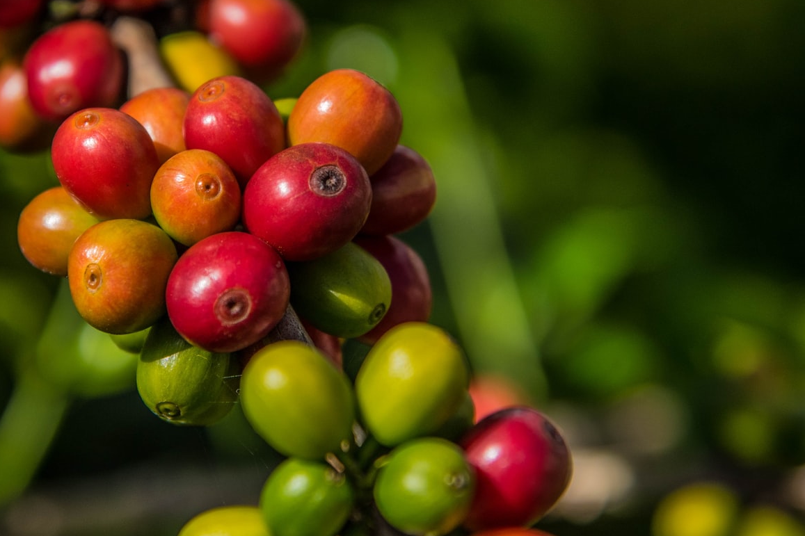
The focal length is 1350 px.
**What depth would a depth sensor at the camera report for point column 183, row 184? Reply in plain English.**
16.1 cm from the camera.

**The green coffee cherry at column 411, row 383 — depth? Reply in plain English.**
Maybe 15.9 cm.

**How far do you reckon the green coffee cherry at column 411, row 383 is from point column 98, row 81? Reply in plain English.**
It's about 6.1 cm.

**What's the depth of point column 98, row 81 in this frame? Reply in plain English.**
I'd say 18.6 cm.

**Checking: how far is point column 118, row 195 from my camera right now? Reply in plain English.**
Looks like 16.5 cm.

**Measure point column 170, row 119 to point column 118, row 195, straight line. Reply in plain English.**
It's about 1.4 cm.

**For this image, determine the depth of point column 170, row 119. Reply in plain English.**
Its depth is about 17.3 cm.

